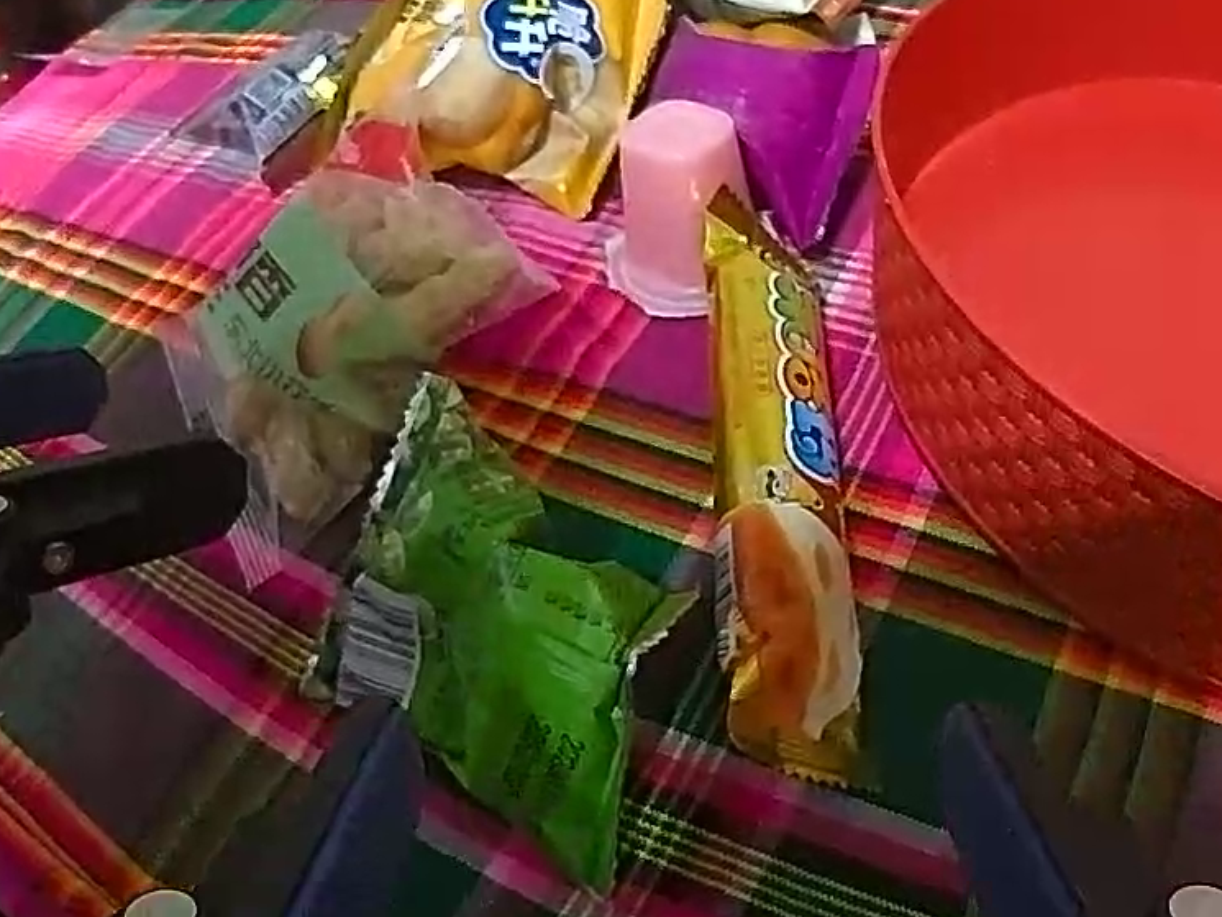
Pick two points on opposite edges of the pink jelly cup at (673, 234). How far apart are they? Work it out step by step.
Real size ≈ 5.4 cm
Edges: (662, 319), (692, 101)
Apparent size = √((692 − 662)² + (319 − 101)²) = 220 px
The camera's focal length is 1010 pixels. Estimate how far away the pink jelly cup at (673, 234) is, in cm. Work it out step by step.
Depth = focal length × real size ÷ apparent size = 1010 × 5.4 ÷ 220 = 24.8 cm
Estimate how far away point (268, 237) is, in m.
0.201
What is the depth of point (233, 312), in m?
0.200
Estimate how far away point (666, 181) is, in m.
0.227
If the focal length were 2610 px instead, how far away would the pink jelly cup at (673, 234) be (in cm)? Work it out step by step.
Depth = focal length × real size ÷ apparent size = 2610 × 5.4 ÷ 220 = 64.1 cm
